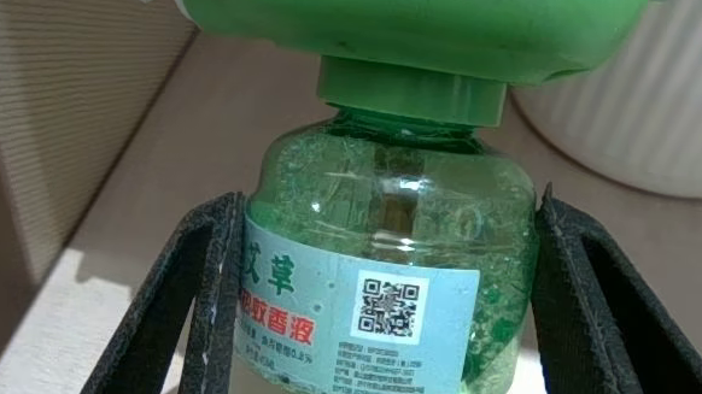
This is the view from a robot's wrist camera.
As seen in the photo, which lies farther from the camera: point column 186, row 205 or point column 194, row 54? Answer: point column 194, row 54
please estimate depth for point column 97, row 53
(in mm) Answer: 184 millimetres
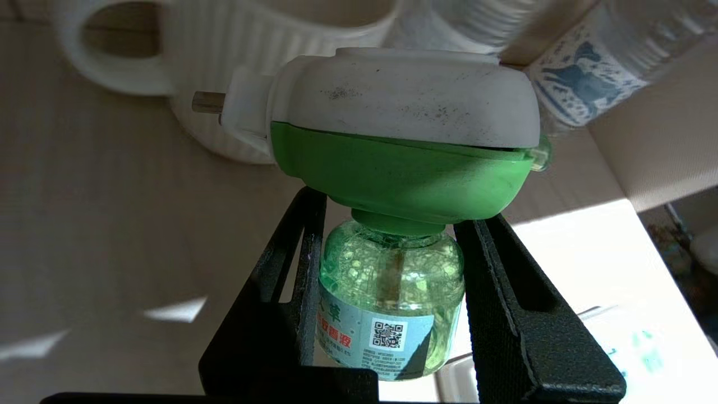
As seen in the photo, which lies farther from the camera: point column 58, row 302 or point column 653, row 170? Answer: point column 653, row 170
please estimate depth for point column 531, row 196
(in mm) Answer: 283 millimetres
